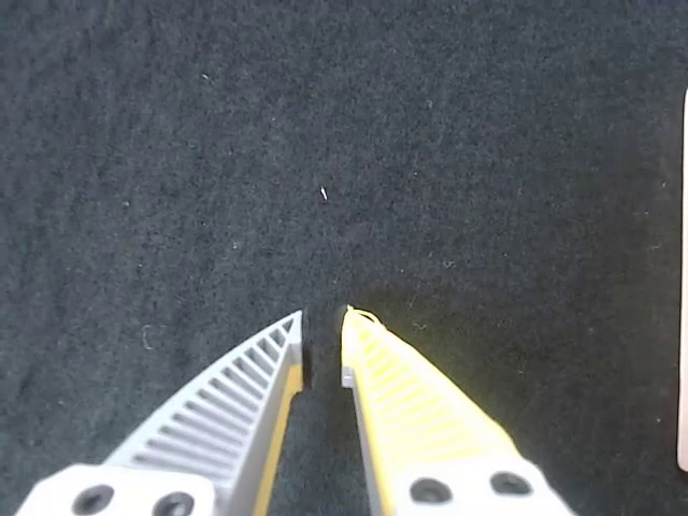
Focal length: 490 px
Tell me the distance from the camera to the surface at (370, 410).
That's 3.9 inches.

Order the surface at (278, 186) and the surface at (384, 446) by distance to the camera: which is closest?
Pretty sure it's the surface at (384, 446).

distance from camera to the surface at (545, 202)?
Looks like 6.2 inches.

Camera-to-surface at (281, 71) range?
It's roughly 6.5 inches from the lens.

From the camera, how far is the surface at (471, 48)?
It's roughly 6.5 inches from the lens.

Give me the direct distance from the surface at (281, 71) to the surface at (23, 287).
Just about 4.3 inches.

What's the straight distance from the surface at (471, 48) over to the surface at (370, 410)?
Around 4.9 inches, point to point.

